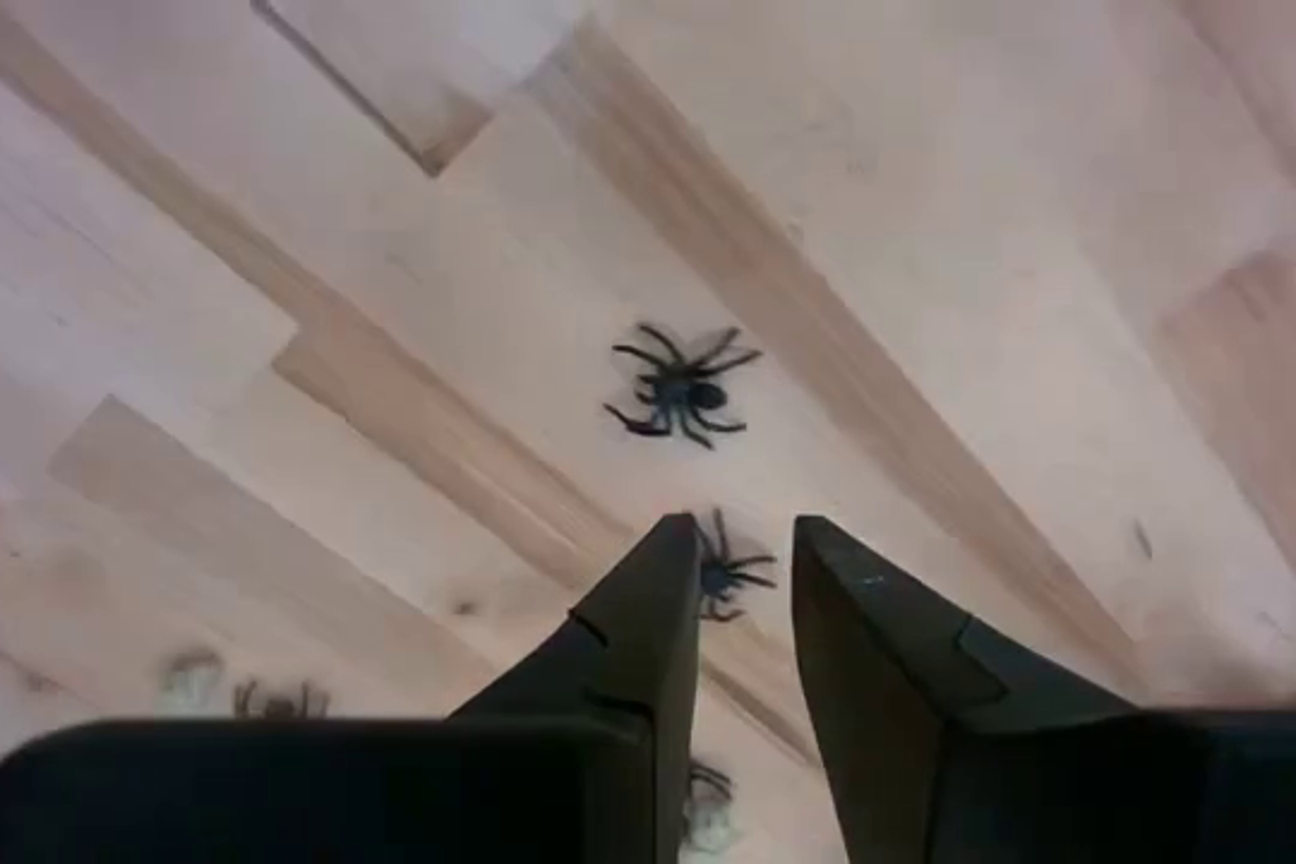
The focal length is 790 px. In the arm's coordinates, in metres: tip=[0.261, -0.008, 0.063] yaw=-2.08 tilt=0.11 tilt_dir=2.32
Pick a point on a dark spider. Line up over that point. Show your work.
Dark spider: pixel (682, 394)
Spot straight below the gripper: (746, 367)
Error right in the image ≈ -0.014 m
Error up in the image ≈ -0.007 m
Image right, in the arm's axes = (cos(yaw), sin(yaw)) = (cos(-2.08), sin(-2.08)) = (-0.487, -0.873)
Image up, in the arm's axes = (-sin(yaw), cos(yaw)) = (0.873, -0.487)
Move = error right * image right + error up * image up = -0.014 * (-0.487, -0.873) + (-0.007) * (0.873, -0.487) = (0.001, 0.016) m
Target = tip + move = (0.261, -0.008) + (0.001, 0.016) = (0.262, 0.008) m
Distance to move = sqrt(0.001^2 + 0.016^2) = 0.016 m
Lined up to begin with (within 0.02 m)? 0.016 < 0.02, so yes
